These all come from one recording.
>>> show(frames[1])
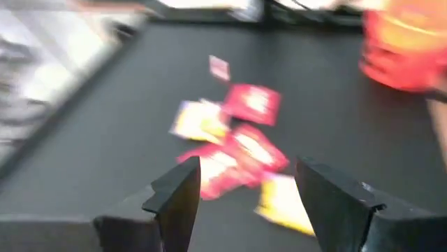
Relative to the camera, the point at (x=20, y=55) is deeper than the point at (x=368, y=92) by 194 centimetres.
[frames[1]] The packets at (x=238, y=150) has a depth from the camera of 36 centimetres.
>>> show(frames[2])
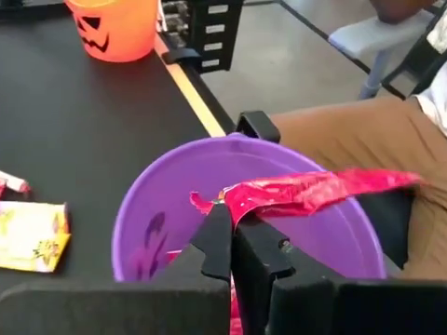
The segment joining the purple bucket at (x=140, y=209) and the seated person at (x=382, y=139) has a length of 63 centimetres.
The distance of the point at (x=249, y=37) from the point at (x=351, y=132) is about 176 centimetres.
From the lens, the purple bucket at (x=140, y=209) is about 18 centimetres away.
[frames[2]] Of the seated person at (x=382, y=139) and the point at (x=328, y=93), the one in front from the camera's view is the seated person at (x=382, y=139).
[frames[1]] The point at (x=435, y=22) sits 38 centimetres from the camera.
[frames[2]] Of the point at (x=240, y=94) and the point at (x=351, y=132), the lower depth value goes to the point at (x=351, y=132).
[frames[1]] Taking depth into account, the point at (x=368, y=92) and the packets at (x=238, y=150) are 26 centimetres apart.
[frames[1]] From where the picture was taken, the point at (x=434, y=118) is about 36 centimetres away.
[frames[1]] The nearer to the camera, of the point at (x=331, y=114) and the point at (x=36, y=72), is the point at (x=331, y=114).
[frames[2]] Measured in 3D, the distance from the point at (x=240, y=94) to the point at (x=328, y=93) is 56 centimetres.
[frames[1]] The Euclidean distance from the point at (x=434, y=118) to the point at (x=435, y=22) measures 17 centimetres.
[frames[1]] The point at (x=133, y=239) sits 5 centimetres from the camera.
